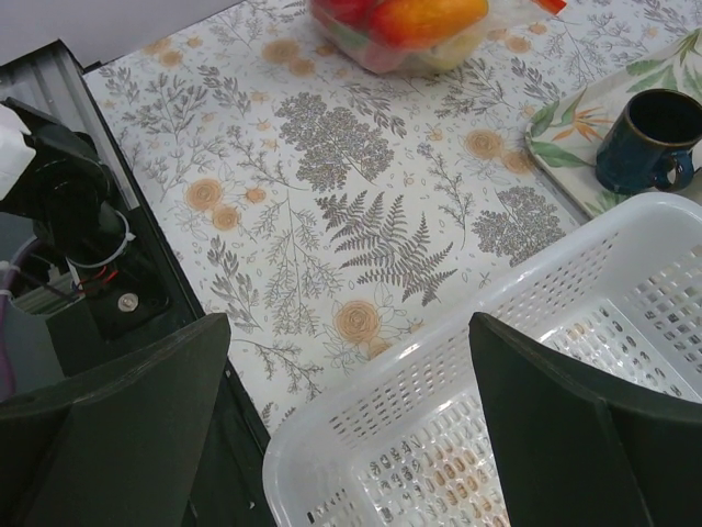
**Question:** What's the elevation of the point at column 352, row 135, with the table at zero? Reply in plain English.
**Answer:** Measured up from the table, the point at column 352, row 135 is at 0.0 centimeters.

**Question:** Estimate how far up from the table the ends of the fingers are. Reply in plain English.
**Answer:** The fingertips are 23.1 centimeters off the table.

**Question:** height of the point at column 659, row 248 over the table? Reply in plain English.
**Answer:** Relative to the table, the height of the point at column 659, row 248 is 7.4 centimeters.

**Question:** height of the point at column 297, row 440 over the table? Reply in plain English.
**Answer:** Measured up from the table, the point at column 297, row 440 is at 10.3 centimeters.

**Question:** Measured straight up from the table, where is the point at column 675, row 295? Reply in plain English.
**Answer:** Relative to the table, the height of the point at column 675, row 295 is 4.9 centimeters.

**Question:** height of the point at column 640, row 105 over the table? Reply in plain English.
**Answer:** Relative to the table, the height of the point at column 640, row 105 is 7.5 centimeters.

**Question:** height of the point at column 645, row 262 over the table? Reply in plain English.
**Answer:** The point at column 645, row 262 is 5.8 centimeters above the table.

